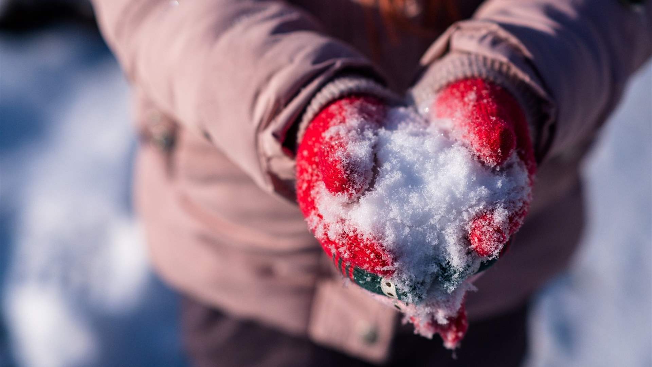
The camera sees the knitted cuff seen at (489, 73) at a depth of 40.6 cm.
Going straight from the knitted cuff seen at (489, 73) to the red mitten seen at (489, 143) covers 6.5 cm.
